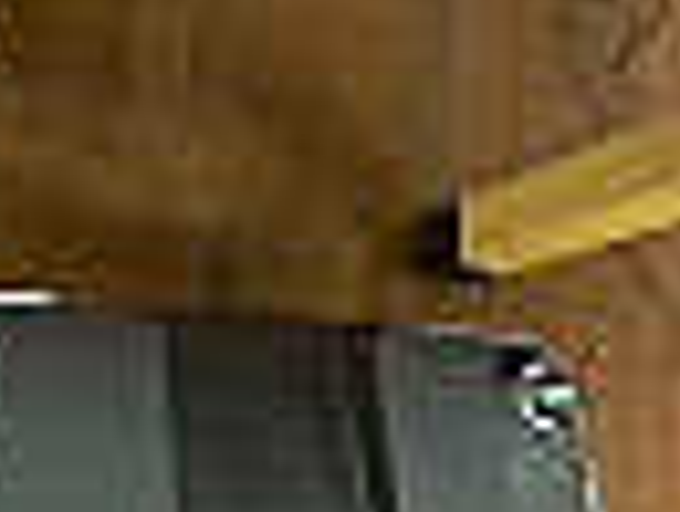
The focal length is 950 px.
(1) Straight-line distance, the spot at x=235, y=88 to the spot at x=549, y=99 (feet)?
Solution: 2 feet
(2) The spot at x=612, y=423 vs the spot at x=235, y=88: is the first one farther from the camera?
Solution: yep
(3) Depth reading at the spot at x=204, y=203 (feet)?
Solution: 3 feet
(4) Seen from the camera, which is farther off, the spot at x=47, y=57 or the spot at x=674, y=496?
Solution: the spot at x=674, y=496
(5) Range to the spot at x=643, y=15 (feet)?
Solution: 5 feet
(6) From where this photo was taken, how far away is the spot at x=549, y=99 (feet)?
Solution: 5 feet
